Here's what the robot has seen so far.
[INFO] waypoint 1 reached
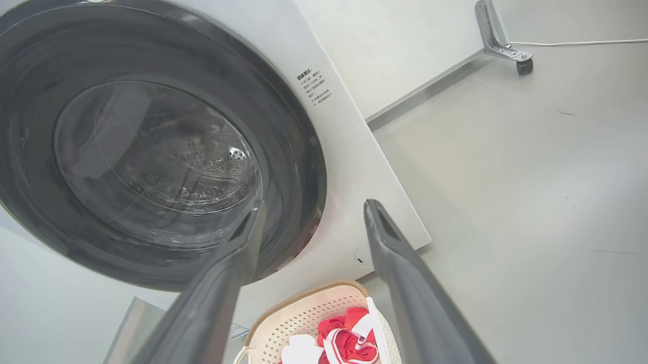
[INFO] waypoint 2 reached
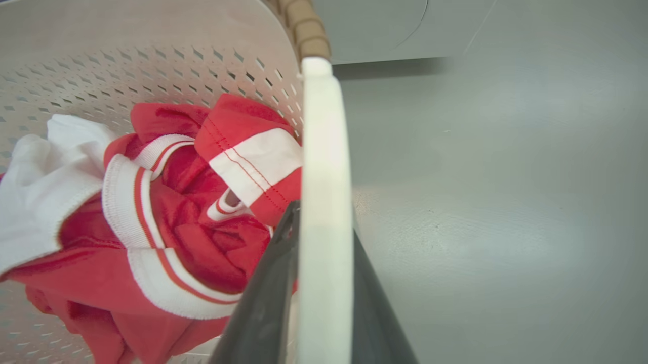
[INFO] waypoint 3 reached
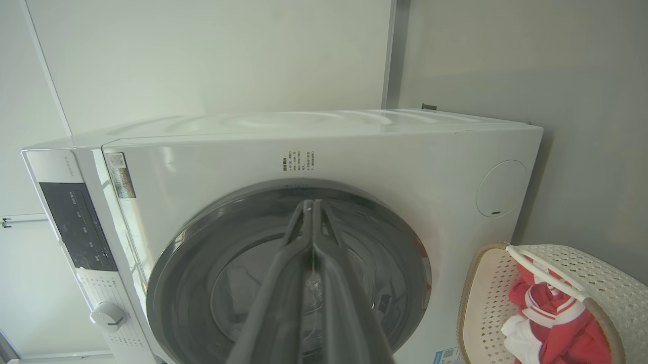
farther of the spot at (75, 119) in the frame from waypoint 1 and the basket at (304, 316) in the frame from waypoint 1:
the basket at (304, 316) in the frame from waypoint 1
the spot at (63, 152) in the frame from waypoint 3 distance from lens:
37.1 cm
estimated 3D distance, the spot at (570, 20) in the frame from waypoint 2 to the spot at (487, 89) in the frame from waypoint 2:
11.6 cm
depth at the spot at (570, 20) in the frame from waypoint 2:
23.8 cm
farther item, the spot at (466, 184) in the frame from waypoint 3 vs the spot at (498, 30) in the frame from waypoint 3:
the spot at (498, 30) in the frame from waypoint 3
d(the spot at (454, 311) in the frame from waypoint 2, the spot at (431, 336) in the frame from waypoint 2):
2.9 cm
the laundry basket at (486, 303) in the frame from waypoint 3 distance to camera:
48.1 cm
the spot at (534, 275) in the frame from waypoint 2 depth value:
20.9 cm
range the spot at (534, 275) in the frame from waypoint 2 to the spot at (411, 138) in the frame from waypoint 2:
16.6 cm
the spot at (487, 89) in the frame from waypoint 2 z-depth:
24.7 cm
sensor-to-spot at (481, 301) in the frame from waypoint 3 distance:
47.9 cm
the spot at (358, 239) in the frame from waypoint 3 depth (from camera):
42.1 cm
